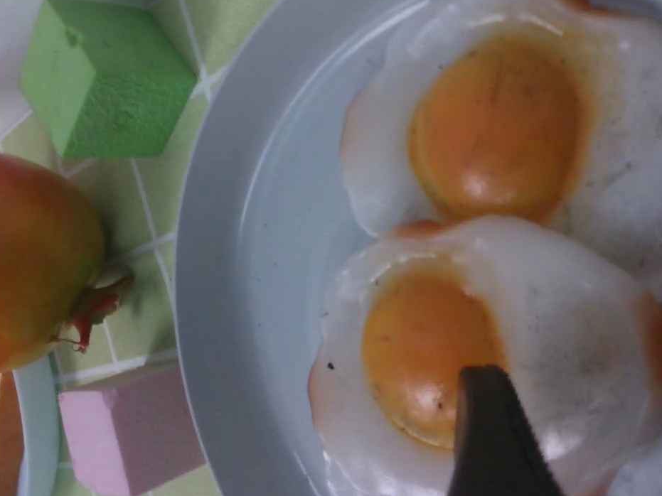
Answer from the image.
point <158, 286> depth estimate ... 24 centimeters
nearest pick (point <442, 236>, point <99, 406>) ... Point <442, 236>
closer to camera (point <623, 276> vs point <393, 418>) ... Point <623, 276>
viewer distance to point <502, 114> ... 13 centimeters
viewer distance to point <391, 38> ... 15 centimeters
